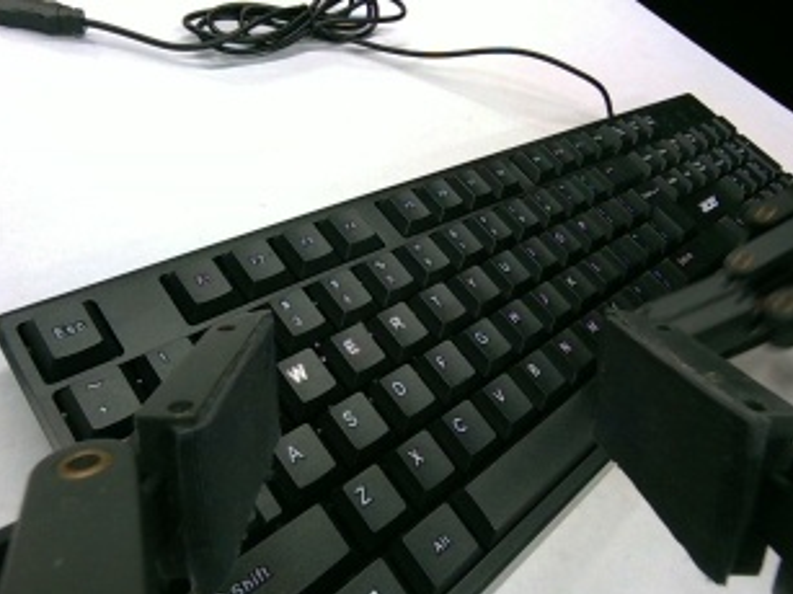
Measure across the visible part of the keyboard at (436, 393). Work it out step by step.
Real span ~ 13.7 cm
Edge pixels: (371, 194), (496, 575)
Apparent span = sqrt((496 - 371)**2 + (575 - 194)**2) = 401 px
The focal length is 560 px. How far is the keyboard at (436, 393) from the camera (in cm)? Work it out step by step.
Distance from the camera = focal length * real span / apparent span = 560 * 13.7 / 401 = 19.1 cm
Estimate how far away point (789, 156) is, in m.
0.428
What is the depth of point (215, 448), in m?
0.072
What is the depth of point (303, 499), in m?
0.141
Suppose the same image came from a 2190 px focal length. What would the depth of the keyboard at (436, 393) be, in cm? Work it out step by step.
Distance from the camera = focal length * real span / apparent span = 2190 * 13.7 / 401 = 74.8 cm
